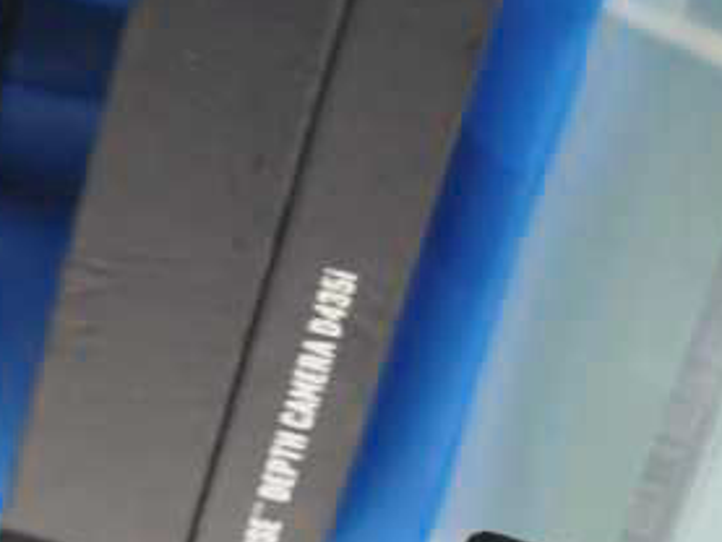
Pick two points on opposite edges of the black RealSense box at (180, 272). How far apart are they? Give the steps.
True size ≈ 3.0 cm
Edges: (74, 241), (259, 295)
Size in pixels = √((259 - 74)² + (295 - 241)²) = 193 px
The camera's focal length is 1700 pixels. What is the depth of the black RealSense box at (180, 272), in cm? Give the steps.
Depth = focal length × true size / size in pixels = 1700 × 3.0 / 193 = 26.4 cm
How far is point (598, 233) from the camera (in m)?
0.297
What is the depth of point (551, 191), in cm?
33.3
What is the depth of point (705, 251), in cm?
24.1
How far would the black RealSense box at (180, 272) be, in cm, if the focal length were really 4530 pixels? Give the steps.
Depth = focal length × true size / size in pixels = 4530 × 3.0 / 193 = 70.4 cm
